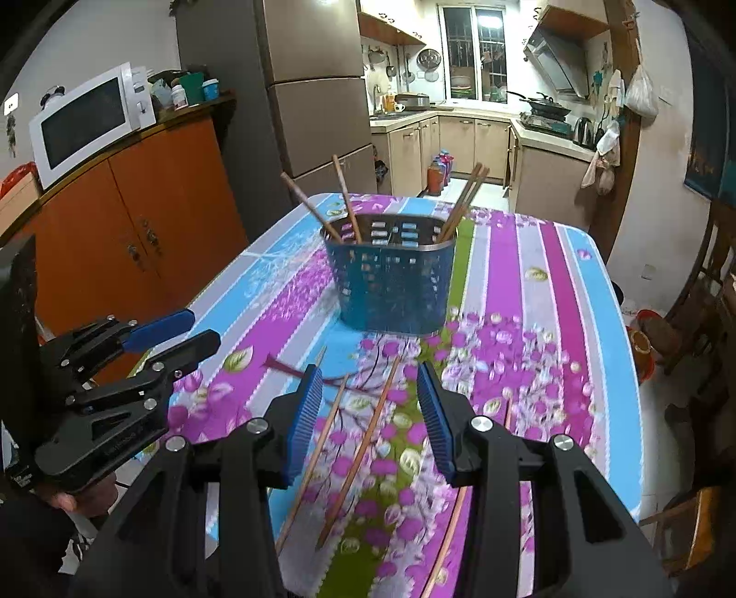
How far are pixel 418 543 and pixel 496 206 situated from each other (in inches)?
103.82

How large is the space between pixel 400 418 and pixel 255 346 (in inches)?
9.08

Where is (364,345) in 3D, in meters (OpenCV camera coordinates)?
(-0.007, 0.055, 0.369)

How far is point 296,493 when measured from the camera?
0.234 m

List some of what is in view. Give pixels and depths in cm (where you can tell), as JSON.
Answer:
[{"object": "microwave", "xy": [92, 124]}, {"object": "fridge", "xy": [313, 92], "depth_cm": 78.3}, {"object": "flowered tablecloth", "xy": [520, 295], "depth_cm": 40.7}, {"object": "blue perforated utensil basket", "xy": [393, 285], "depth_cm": 31.8}, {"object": "orange cabinet", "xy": [138, 239], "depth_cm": 63.1}]

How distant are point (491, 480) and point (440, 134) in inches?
127.06

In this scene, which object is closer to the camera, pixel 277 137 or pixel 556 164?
pixel 277 137

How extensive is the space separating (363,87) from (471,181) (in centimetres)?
112.9

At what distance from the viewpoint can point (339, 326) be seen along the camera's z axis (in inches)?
15.75

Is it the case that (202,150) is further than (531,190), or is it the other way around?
(531,190)

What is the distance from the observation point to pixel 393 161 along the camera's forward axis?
1.701m

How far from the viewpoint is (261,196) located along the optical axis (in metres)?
0.990

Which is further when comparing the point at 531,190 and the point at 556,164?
the point at 531,190

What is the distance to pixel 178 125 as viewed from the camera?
2.026ft

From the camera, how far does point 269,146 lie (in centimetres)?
82.4

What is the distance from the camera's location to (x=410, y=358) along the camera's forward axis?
1.139 ft

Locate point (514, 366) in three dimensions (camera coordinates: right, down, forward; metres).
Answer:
(0.182, 0.079, 0.318)

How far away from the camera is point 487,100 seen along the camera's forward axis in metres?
2.509
